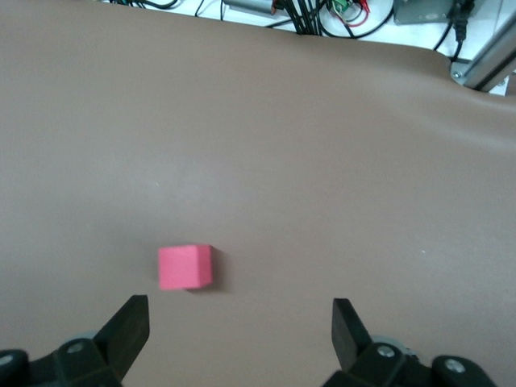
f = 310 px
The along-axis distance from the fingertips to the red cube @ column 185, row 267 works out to 0.27 meters.
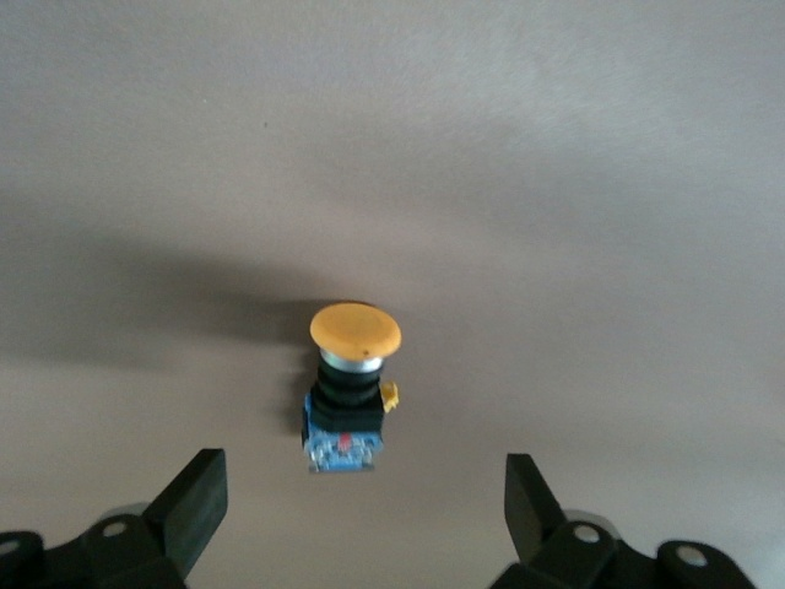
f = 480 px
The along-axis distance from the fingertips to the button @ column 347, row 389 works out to 0.04 meters.
